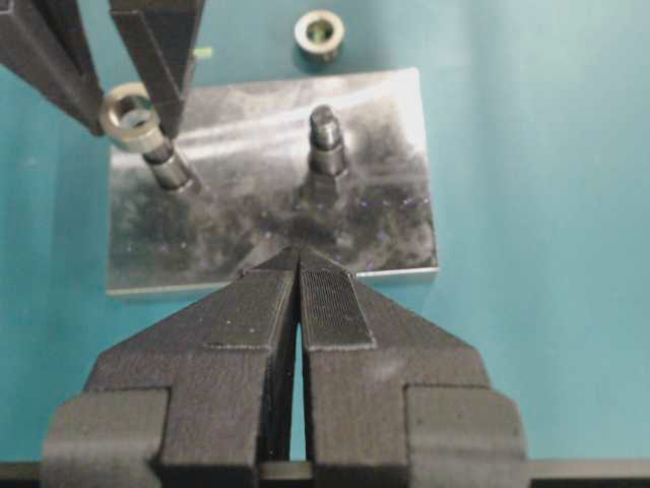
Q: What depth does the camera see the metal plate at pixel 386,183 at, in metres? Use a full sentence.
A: The distance from the camera to the metal plate at pixel 386,183 is 0.294 m.
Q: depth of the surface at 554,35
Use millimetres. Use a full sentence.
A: Relative to the camera, the surface at 554,35 sits at a depth of 332 mm.
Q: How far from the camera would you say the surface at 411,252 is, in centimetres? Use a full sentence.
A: Along the camera's viewing axis, the surface at 411,252 is 28.4 cm out.
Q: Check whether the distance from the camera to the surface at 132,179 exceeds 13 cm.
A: yes
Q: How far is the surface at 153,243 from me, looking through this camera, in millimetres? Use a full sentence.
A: From the viewpoint of this photo, the surface at 153,243 is 295 mm away.
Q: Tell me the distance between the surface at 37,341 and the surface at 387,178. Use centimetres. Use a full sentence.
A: In the real scene, the surface at 37,341 and the surface at 387,178 are separated by 18.4 cm, point to point.
